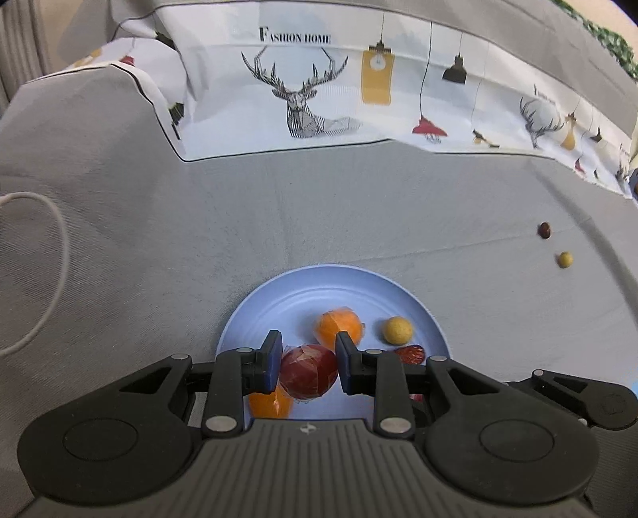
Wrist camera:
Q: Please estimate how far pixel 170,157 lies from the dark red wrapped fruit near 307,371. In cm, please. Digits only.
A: 33.7
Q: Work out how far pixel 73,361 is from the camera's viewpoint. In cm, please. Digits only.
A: 13.0
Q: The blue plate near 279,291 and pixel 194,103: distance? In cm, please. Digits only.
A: 34.8
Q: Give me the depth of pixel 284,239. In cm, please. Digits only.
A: 31.3
